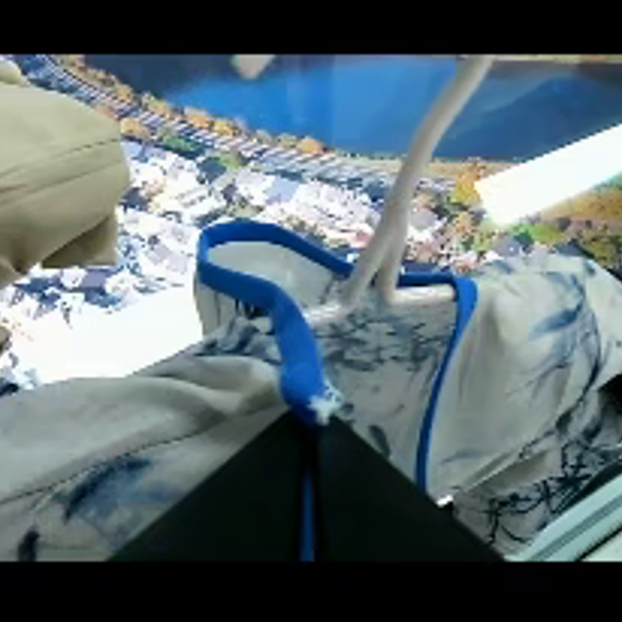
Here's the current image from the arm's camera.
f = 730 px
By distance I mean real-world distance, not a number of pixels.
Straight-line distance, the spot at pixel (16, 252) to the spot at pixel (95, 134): 11.5 centimetres.
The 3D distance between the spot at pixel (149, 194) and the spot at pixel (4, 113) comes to 16.2 centimetres.
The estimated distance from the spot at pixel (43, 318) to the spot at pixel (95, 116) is 17.4 centimetres.
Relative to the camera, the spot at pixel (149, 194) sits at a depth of 69.5 centimetres.
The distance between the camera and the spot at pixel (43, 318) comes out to 60.2 centimetres.
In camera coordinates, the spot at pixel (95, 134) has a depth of 58.7 centimetres.
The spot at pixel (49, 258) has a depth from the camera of 61.6 centimetres.
